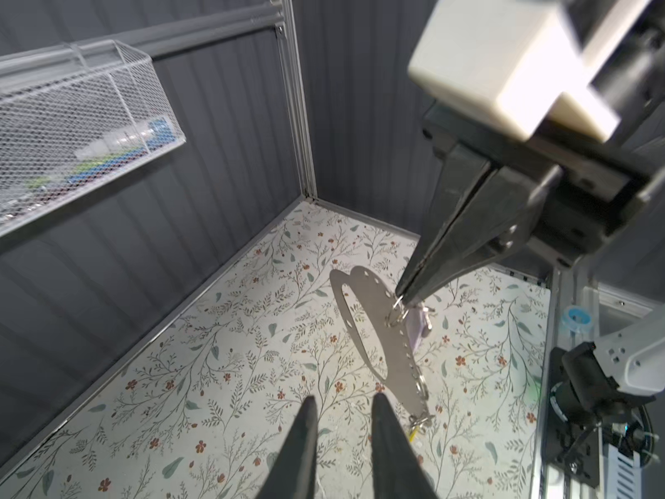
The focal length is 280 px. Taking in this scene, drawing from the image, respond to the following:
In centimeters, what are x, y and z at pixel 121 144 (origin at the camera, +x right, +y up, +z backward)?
(-29.5, 13.8, -40.3)

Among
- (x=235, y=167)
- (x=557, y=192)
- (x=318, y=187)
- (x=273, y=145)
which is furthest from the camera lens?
(x=318, y=187)

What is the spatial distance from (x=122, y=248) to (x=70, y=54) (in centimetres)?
29.3

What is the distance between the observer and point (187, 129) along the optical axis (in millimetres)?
572

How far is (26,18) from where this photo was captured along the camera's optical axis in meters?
0.358

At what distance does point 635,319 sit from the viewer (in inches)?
21.84

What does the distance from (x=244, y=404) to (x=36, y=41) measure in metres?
0.571

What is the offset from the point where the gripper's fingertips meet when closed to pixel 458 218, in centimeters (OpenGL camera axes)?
(5.7, 6.4, -3.8)

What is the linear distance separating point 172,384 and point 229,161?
462 millimetres

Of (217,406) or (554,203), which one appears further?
(217,406)

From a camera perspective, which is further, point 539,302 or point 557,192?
point 539,302

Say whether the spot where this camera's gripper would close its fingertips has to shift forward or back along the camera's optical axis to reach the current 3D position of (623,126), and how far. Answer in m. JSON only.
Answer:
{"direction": "forward", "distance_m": 0.031}

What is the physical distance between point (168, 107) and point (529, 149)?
476 millimetres

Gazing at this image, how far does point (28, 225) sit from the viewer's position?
424 mm

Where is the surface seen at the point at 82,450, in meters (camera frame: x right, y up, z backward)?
(-0.416, -0.313, -0.481)

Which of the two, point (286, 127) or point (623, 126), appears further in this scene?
point (286, 127)

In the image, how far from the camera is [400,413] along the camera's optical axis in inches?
18.82

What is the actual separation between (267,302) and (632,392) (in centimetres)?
61.7

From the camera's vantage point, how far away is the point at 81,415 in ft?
1.697

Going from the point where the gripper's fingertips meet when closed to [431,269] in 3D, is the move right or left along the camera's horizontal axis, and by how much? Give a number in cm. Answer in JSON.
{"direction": "right", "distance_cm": 4.7}

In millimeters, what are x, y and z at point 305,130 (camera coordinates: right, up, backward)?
(-77, 325, -823)

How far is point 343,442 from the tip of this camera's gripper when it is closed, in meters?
0.438

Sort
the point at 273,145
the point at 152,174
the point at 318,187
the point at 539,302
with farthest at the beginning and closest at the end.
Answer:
the point at 318,187, the point at 273,145, the point at 539,302, the point at 152,174

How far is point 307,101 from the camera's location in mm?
772

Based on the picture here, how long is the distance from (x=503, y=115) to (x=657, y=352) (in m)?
0.434

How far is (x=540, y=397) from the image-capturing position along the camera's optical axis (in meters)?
0.477

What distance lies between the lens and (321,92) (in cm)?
72.8
